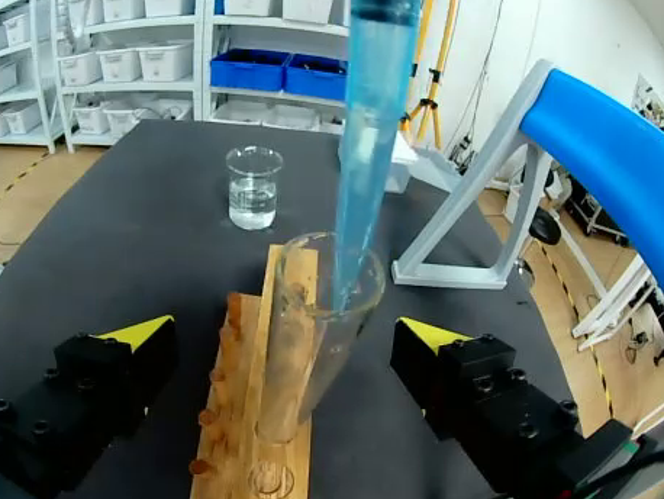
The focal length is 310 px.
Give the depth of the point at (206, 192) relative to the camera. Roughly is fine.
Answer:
About 40 cm.
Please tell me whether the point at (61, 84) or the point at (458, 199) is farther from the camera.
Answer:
The point at (61, 84).
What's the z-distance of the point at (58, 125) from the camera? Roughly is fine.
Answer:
About 160 cm.
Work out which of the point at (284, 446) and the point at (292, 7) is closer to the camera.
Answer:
The point at (284, 446).
